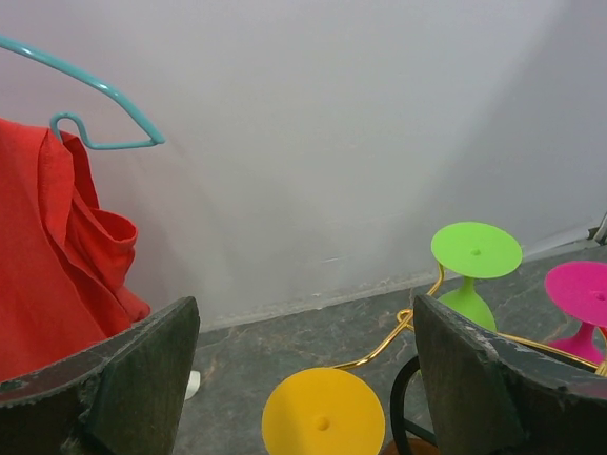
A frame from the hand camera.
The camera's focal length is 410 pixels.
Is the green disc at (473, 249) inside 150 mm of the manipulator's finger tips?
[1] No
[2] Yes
[1]
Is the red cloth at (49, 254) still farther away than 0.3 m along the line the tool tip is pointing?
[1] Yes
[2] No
[2]
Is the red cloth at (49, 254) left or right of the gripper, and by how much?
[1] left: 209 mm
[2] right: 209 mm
[1]
